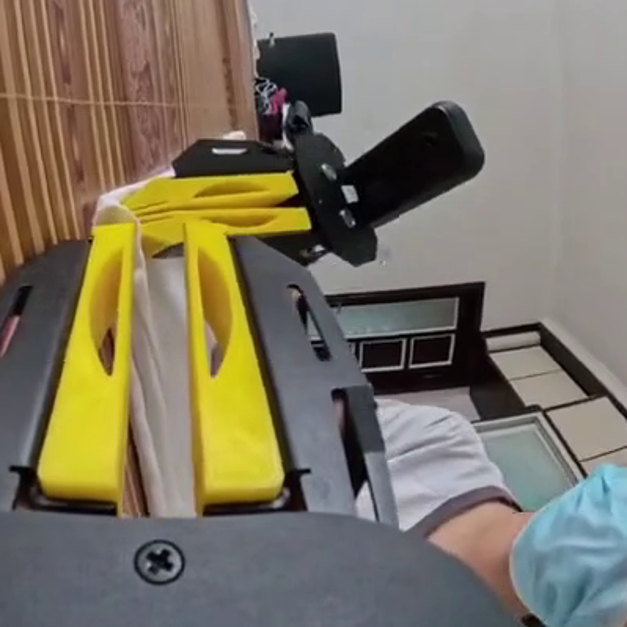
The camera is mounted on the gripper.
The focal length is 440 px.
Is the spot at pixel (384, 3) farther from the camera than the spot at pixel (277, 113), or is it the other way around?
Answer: The spot at pixel (384, 3).
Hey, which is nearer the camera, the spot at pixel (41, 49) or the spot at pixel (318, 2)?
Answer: The spot at pixel (41, 49).
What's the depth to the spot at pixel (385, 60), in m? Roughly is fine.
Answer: 3.3 metres.
